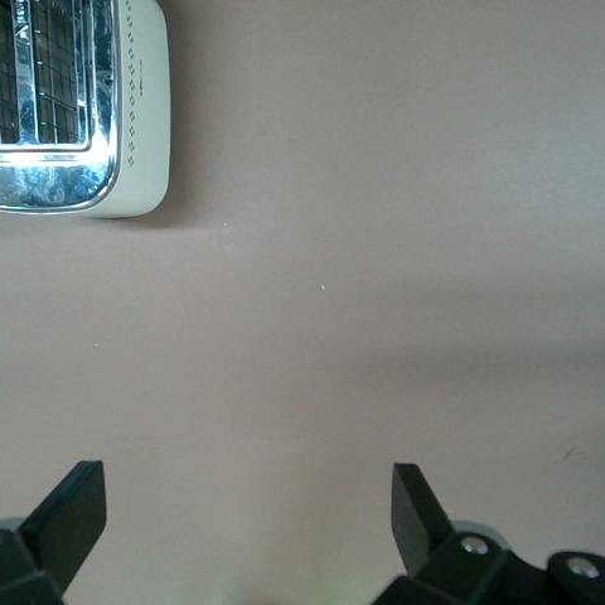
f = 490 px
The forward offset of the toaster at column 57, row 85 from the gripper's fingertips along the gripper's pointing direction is 29.3 cm.
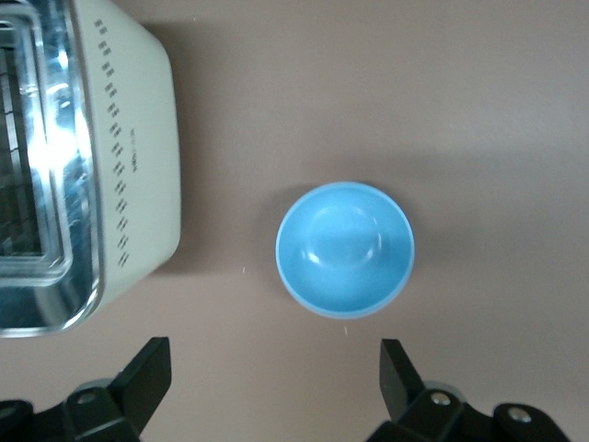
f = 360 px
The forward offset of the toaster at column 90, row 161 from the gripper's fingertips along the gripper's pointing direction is 6.3 cm.
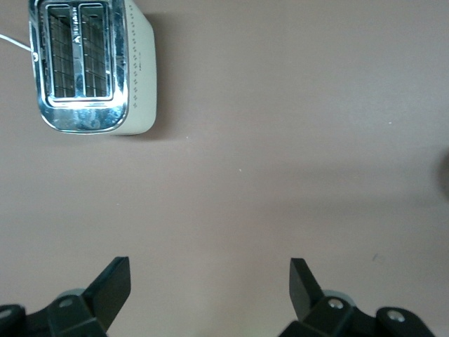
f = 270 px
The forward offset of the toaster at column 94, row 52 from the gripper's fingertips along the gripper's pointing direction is 31.3 cm.
